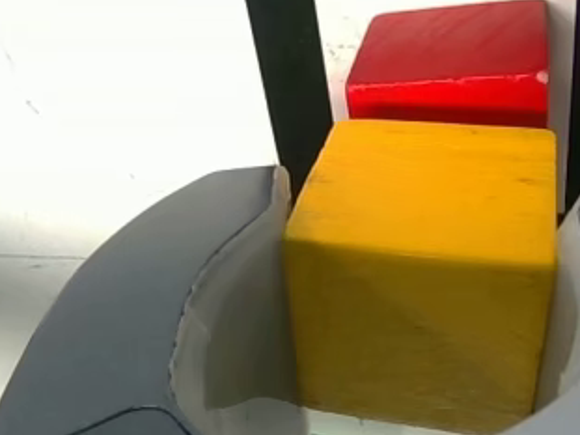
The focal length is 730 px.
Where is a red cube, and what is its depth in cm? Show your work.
Pixel: (469, 62)
Opposite edges: (355, 63), (547, 63)
Apparent size = 547 - 355 = 192 px
Actual size ≈ 4.0 cm
Distance from the camera = focal length × actual size / apparent size = 730 × 4.0 / 192 = 15.2 cm
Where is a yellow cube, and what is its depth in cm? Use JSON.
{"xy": [411, 258], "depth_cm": 10.6}
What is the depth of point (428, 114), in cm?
14.8
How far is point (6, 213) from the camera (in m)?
0.26
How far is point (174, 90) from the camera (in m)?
0.21
